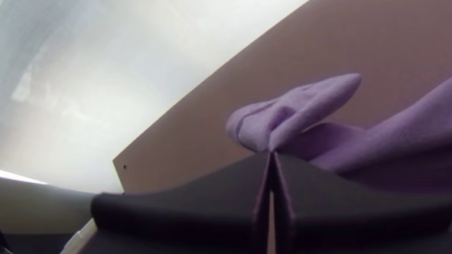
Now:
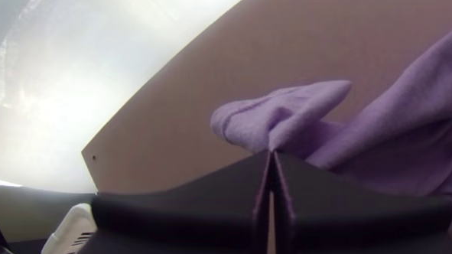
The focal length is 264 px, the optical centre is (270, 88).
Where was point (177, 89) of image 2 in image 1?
[208, 110]
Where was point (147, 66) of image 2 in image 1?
[180, 82]
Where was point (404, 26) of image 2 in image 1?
[424, 58]
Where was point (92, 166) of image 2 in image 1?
[123, 174]
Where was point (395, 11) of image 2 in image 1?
[415, 43]
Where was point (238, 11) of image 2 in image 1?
[267, 39]
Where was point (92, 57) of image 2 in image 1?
[126, 72]
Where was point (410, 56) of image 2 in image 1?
[427, 88]
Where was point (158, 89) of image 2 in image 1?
[190, 108]
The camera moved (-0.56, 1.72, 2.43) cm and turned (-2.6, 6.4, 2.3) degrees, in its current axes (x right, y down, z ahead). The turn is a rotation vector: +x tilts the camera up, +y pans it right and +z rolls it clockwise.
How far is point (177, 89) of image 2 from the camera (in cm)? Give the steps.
In image 1: (208, 110)
Lens distortion: small
Corrected for the turn = (208, 110) rotated by (2.6, -6.4, -2.3) degrees = (177, 102)
Disparity in y = 102 - 89 = 13 px
Pixels from centre = 102 - 88 = 14 px
Depth = (focal length * move down - pixels from centre * move ahead) / disparity = (264 * 1.72 - 14 * 2.43) / 13 = (454.08 - 34.02) / 13 = 420.06 / 13 = 32.3 cm
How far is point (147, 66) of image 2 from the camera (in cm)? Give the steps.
In image 1: (180, 82)
Lens distortion: too large to triangulate
Depth by eye ~ 47.9 cm
